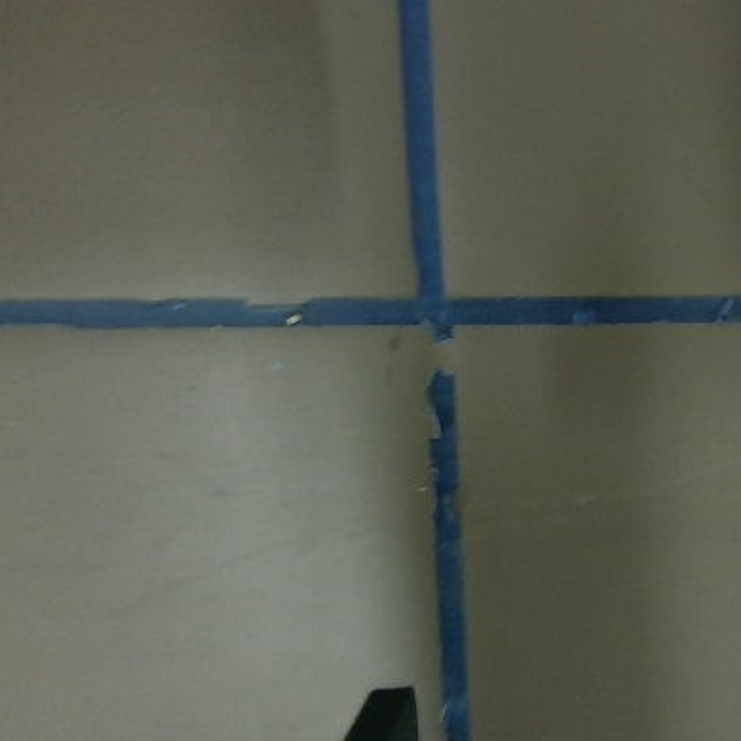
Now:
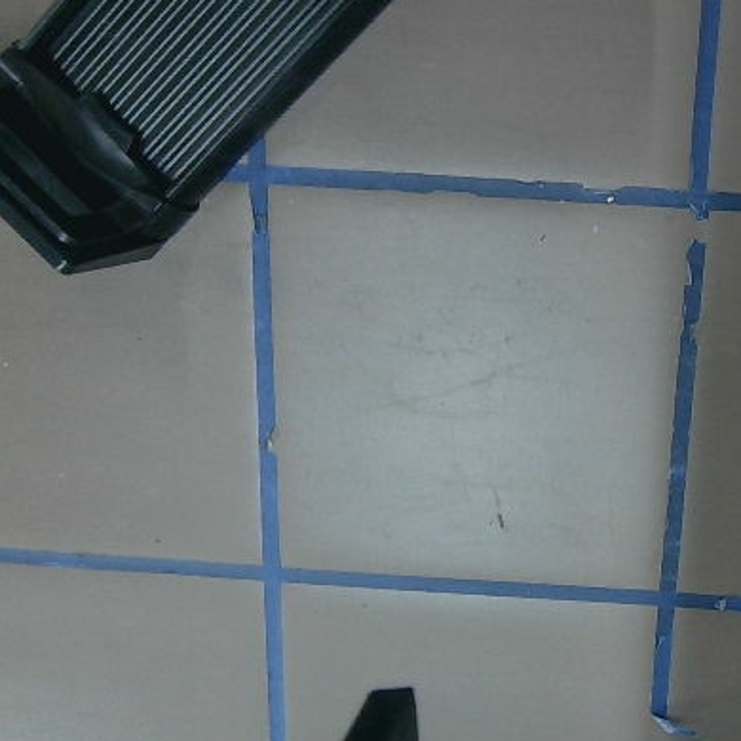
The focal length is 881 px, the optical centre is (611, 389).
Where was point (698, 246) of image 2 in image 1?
[443, 380]
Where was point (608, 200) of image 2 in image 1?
[291, 321]
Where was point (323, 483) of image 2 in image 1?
out of view
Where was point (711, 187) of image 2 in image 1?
[451, 291]
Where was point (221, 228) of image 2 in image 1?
out of view
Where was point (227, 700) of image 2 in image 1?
out of view
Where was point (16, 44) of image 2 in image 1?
out of view
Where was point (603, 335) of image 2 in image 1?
[311, 523]
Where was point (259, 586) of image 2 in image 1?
out of view
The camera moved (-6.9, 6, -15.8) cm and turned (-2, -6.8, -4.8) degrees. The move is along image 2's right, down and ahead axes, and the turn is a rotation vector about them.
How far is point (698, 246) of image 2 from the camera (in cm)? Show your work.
Same point in image 1: (443, 380)
Lens distortion: small
With the camera's turn undone = (443, 380) rotated by (2, 6.8, 4.8) degrees = (552, 340)
Disparity in x = 552 − 698 = -146 px
Pixels from centre = 552 − 611 = -59 px
Depth = (focal length × move right − pixels from centre × move ahead) ÷ disparity = (881 × (-6.9) − (-59) × (-15.8)) ÷ (-146) = (-6078.9 − 932.2) ÷ (-146) = -7011.1 ÷ (-146) = 48.0 cm
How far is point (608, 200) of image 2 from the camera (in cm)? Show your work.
Same point in image 1: (291, 321)
Lens distortion: small
With the camera's turn undone = (291, 321) rotated by (2, 6.8, 4.8) degrees = (412, 271)
Disparity in x = 412 − 608 = -196 px
Pixels from centre = 412 − 611 = -199 px
Depth = (focal length × move right − pixels from centre × move ahead) ÷ disparity = (881 × (-6.9) − (-199) × (-15.8)) ÷ (-196) = (-6078.9 − 3144.2) ÷ (-196) = -9223.1 ÷ (-196) = 47.1 cm
